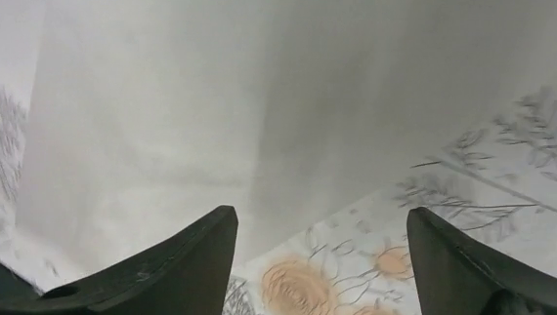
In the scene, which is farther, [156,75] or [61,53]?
[61,53]

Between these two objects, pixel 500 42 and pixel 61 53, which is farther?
pixel 61 53

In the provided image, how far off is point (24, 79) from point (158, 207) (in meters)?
0.104

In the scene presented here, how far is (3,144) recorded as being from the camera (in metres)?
0.270

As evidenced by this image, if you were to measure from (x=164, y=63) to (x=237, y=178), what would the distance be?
6.4 cm

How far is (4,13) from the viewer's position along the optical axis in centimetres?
24.0

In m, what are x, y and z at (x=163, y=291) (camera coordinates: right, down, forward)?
(-0.023, 0.027, 0.087)

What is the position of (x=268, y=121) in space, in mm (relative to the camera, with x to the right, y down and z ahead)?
(-4, -16, 189)

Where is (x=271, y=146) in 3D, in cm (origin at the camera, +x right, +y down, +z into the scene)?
(-0.3, -0.5, 19.2)

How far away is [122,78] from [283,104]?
0.286ft

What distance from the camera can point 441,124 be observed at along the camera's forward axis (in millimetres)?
157

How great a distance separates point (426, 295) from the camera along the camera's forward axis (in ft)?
0.394

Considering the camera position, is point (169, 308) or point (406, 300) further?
point (406, 300)

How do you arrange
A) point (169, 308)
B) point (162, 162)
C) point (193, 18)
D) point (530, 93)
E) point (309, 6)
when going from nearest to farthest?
point (169, 308) → point (530, 93) → point (309, 6) → point (193, 18) → point (162, 162)

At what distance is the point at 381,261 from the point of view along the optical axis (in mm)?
183

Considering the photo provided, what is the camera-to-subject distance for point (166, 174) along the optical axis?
0.729 feet

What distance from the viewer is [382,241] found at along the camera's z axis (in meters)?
0.180

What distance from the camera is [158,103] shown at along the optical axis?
0.212 m

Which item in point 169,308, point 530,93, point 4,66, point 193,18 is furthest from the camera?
point 4,66

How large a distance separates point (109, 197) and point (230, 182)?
0.080m

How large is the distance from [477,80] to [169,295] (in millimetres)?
125

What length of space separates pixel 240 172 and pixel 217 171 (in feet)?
0.043

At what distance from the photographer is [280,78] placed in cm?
18.1
